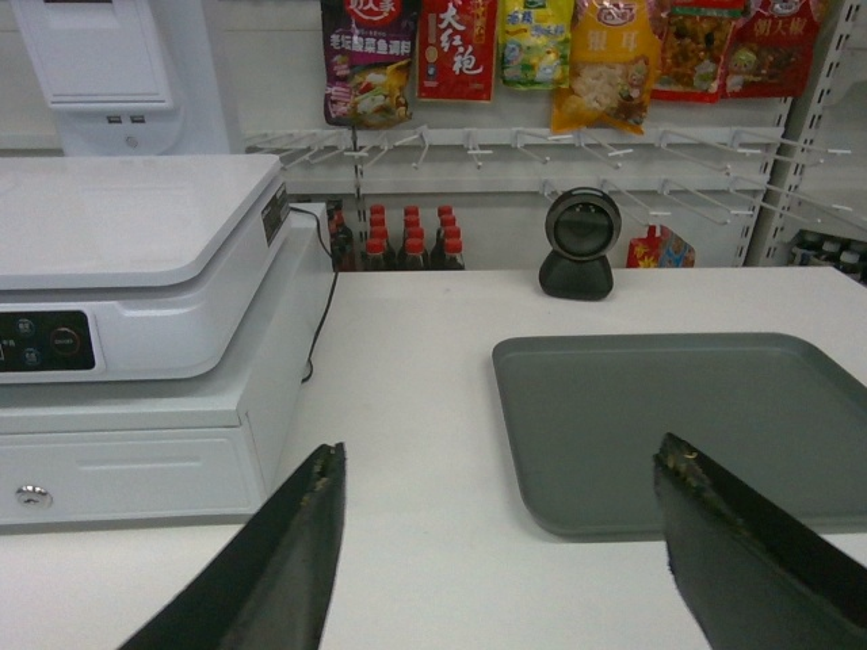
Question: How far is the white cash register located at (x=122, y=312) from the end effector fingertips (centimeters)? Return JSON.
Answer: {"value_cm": 28.4}

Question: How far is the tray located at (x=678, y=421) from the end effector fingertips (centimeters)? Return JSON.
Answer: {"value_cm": 43.7}

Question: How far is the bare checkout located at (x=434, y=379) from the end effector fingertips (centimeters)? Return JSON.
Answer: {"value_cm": 44.7}

